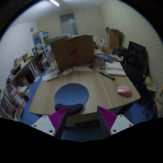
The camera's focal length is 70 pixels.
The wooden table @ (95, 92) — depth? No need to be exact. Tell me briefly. Looks like 41 cm.
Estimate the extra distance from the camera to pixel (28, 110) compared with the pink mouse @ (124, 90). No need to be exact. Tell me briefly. Estimated 71 cm.
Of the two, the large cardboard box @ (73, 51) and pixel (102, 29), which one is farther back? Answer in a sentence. I'd go with pixel (102, 29).
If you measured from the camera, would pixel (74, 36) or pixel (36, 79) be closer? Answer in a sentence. The closer one is pixel (74, 36).
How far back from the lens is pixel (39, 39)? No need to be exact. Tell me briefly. Roughly 231 cm from the viewpoint.
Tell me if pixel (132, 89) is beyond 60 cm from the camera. No.
